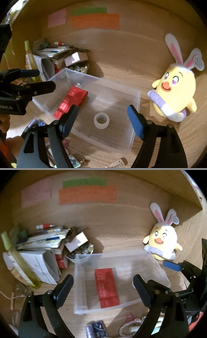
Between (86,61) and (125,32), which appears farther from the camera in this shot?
(86,61)

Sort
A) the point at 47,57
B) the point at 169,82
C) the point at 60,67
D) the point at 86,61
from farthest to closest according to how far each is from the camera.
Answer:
1. the point at 86,61
2. the point at 60,67
3. the point at 47,57
4. the point at 169,82

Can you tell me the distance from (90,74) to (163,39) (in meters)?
0.351

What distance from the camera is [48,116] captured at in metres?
0.195

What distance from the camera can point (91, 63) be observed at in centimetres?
34.6

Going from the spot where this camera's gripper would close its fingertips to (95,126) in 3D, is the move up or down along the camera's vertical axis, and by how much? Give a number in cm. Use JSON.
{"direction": "down", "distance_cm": 6.5}

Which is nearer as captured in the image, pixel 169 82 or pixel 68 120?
pixel 68 120

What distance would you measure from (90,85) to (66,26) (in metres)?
0.300

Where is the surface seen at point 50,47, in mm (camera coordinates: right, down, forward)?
(-248, -188, 297)

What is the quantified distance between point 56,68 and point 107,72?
22.5 centimetres

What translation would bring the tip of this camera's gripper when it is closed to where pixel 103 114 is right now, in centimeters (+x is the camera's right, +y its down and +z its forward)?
(0.2, 3.5, 6.3)

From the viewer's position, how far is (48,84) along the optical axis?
0.330ft

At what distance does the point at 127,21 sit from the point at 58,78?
0.304m

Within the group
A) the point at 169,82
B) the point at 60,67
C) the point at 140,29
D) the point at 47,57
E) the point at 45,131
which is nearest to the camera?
the point at 45,131

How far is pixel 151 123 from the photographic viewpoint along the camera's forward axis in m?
0.067

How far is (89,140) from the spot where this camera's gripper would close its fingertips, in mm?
108

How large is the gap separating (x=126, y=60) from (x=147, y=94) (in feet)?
0.484

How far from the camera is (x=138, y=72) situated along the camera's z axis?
294 mm

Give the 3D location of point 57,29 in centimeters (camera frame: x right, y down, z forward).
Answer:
(-22.7, -28.7, 28.2)

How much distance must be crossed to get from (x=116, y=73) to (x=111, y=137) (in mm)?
250

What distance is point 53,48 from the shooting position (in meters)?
0.263

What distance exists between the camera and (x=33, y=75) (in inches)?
5.60

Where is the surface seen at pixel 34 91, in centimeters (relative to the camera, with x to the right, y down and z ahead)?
(-8.6, 0.7, 7.6)

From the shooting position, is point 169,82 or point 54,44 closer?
point 169,82

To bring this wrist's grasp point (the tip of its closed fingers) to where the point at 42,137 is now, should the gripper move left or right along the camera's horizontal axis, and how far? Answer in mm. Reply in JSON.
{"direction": "left", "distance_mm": 67}

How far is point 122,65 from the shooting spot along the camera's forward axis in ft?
1.001

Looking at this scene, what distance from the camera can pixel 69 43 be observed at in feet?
1.043
